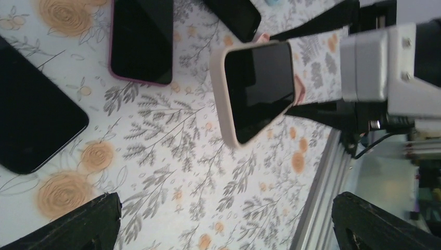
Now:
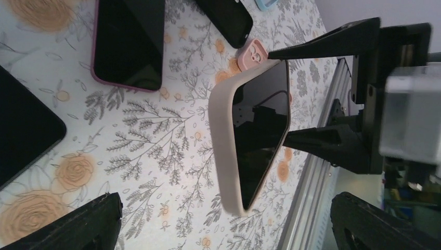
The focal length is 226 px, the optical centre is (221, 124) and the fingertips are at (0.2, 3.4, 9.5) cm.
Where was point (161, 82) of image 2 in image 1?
[172, 77]
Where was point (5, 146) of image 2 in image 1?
[40, 133]
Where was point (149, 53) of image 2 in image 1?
[161, 51]
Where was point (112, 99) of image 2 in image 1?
[128, 93]
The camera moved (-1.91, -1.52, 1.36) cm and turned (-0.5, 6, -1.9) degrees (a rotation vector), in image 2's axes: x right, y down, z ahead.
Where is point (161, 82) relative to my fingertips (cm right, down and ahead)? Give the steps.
Same point in image 1: (172, 77)
Lens distortion: small
Without the rotation = (172, 77) rotated by (0.5, -6, 1.9) degrees = (148, 72)
Shift in x = 148 − 161 = -13 px
Pixels from centre = 148 − 221 = -73 px
Depth = (focal length × move right − pixels from centre × move ahead) ÷ shift = (226 × (-1.91) − (-73) × 1.36) ÷ (-13) = (-431.66 − (-99.28)) ÷ (-13) = -332.38 ÷ (-13) = 25.6 cm
Right of the camera = (x − centre x) × depth ÷ focal length = (161 − 221) × 25.6 ÷ 226 = -6.8 cm
Down from the camera = (y − centre y) × depth ÷ focal length = (82 − 124) × 25.6 ÷ 226 = -4.8 cm
From the fingertips = (right, down, depth) − fingertips = (-6.8, -4.8, 25.6) − (0.2, 3.4, 9.5) = (-7.0, -8.2, 16.1) cm
Between the fingers? no
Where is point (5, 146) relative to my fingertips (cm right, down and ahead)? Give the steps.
Same point in image 1: (40, 133)
Lens distortion: small
Without the rotation = (40, 133) rotated by (0.5, -6, 1.9) degrees = (-3, 125)
Shift in y = 125 − 146 = -21 px
Pixels from centre = 125 − 124 = 1 px
Depth = (focal length × move down − pixels from centre × move ahead) ÷ shift = (226 × (-1.52) − 1 × 1.36) ÷ (-21) = (-343.52 − 1.36) ÷ (-21) = -344.88 ÷ (-21) = 16.4 cm
Right of the camera = (x − centre x) × depth ÷ focal length = (5 − 221) × 16.4 ÷ 226 = -15.7 cm
Down from the camera = (y − centre y) × depth ÷ focal length = (146 − 124) × 16.4 ÷ 226 = 1.6 cm
From the fingertips = (right, down, depth) − fingertips = (-15.7, 1.6, 16.4) − (0.2, 3.4, 9.5) = (-15.9, -1.8, 6.9) cm
Between the fingers? no
